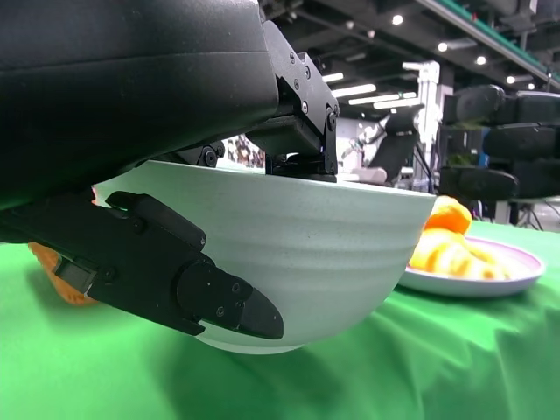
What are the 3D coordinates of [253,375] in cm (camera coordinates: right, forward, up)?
(-2.0, 20.7, -10.0)

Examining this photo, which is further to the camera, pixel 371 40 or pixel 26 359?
pixel 371 40

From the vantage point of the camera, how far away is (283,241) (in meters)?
0.102

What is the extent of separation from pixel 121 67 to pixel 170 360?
21.3 cm

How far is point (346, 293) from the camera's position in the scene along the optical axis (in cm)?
11.9

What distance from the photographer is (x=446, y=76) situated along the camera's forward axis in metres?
5.940

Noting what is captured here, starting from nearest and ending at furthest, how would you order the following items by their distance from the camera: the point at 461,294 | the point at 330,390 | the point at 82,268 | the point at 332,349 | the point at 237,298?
the point at 82,268
the point at 237,298
the point at 330,390
the point at 332,349
the point at 461,294

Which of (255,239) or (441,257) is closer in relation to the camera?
(255,239)

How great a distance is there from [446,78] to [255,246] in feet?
22.601

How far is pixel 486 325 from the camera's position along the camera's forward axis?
0.897ft

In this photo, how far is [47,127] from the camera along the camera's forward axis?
0.152 ft

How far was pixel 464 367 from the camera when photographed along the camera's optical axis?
0.746 feet

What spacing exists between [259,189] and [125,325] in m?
0.223

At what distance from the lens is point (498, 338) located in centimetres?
26.2

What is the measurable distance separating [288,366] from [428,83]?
2777 millimetres

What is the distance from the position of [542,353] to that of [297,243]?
303 millimetres

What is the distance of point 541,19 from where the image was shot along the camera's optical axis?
5.100 meters

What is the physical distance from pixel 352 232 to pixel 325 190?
0.018 metres

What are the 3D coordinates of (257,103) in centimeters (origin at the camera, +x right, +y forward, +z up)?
(-0.6, 6.9, 2.1)

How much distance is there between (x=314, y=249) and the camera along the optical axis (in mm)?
105

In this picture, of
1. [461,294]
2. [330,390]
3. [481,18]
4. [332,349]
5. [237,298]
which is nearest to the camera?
[237,298]

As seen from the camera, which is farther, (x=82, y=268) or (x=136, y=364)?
(x=136, y=364)

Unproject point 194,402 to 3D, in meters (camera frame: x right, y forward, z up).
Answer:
(-0.049, 0.184, -0.104)
